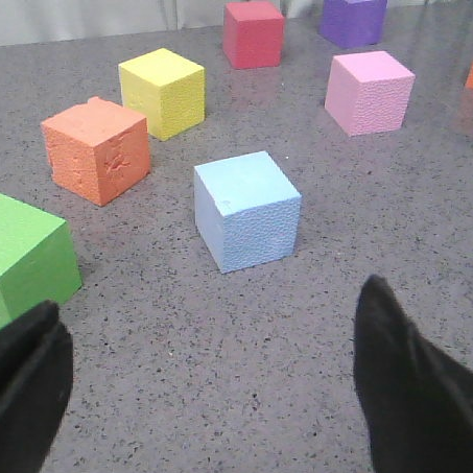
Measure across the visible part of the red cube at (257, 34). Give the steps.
True size ≈ 7.4 cm
Edge pixels: (223, 34), (282, 34)
Size in pixels = 282 - 223 = 59 px
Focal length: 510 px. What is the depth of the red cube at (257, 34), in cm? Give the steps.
Depth = focal length · true size / size in pixels = 510 · 7.4 / 59 = 64.0 cm
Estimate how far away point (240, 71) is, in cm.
63.7
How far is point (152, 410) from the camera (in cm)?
29.8
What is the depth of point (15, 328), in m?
0.091
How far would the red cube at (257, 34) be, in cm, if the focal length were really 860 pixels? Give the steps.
Depth = focal length · true size / size in pixels = 860 · 7.4 / 59 = 107.9 cm
